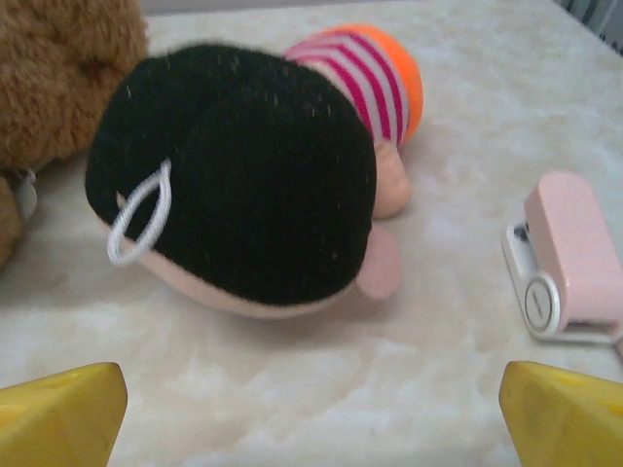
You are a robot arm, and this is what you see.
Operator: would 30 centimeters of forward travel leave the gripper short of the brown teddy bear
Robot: No
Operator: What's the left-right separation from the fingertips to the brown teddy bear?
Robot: From here, 13.4 centimeters left.
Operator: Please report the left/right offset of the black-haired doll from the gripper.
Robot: My estimate is 1.9 centimeters left.
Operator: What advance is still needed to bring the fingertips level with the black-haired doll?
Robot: Roughly 3.2 centimeters.
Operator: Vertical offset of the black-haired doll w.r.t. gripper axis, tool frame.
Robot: Shift 4.2 centimeters up to line up.
